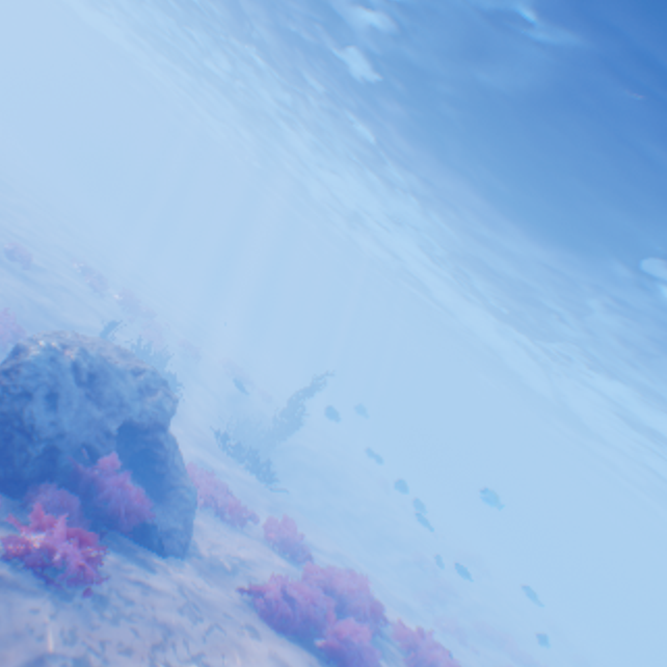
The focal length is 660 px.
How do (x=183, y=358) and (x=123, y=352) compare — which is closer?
(x=123, y=352)

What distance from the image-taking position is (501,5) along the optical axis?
13.7 metres

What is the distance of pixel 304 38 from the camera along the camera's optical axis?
22.6m

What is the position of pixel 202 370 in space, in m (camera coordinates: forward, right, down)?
(35.40, -7.22, 1.98)

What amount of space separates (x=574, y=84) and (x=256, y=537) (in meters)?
12.5

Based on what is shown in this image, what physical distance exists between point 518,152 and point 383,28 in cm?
505

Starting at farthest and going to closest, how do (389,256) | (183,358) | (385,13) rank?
1. (389,256)
2. (183,358)
3. (385,13)

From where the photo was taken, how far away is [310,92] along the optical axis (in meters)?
27.7

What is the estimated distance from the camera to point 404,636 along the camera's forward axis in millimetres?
15544

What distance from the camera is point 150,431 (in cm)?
1250

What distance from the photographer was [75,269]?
1174 inches

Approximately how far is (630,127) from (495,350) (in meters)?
38.5

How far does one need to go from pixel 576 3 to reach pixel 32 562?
12.5 metres

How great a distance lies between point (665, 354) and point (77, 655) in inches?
933

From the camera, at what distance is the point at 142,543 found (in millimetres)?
11294

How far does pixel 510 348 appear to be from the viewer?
47280 millimetres

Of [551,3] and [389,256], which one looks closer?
[551,3]

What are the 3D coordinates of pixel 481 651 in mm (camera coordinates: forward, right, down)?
(30888, 5812, 13319)

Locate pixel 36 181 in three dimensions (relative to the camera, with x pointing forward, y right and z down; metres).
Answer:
(44.55, -21.58, -11.02)

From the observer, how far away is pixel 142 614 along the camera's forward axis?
8.54 meters

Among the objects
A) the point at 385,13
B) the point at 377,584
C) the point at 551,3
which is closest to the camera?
the point at 551,3

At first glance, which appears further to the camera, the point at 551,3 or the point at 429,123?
the point at 429,123

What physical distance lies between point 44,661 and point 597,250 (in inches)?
762
